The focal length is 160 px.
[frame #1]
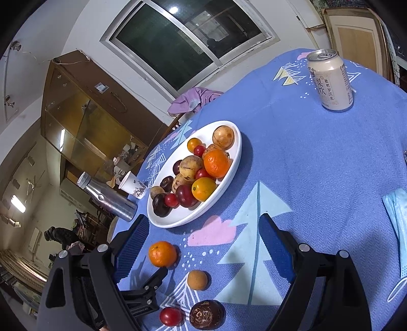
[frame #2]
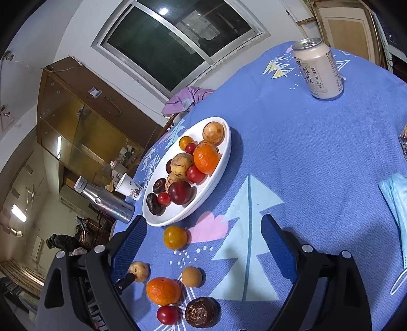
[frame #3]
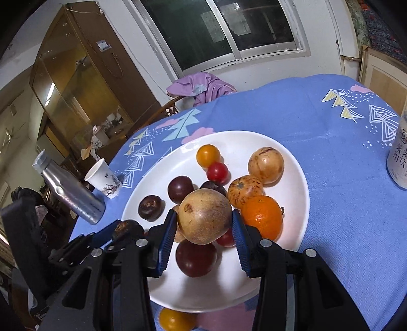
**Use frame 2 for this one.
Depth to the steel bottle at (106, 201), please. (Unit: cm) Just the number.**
41.9

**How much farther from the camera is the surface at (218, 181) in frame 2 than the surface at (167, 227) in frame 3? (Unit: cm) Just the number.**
13.5

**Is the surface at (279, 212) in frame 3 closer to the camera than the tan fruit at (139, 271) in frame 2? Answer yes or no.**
Yes.

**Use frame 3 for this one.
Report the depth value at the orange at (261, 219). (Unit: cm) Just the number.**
11.8

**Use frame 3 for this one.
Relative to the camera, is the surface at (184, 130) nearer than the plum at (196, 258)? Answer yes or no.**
No.

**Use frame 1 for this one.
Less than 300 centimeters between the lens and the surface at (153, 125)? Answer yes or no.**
Yes.

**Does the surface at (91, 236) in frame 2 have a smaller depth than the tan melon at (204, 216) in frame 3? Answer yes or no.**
No.

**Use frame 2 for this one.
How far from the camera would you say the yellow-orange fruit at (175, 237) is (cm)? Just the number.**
21.4

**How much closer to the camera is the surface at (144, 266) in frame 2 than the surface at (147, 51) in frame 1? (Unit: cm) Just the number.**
86.8

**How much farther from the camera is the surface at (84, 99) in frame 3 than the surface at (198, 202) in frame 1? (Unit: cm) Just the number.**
94.7

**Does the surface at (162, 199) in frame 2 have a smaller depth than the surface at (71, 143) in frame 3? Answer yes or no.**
Yes.

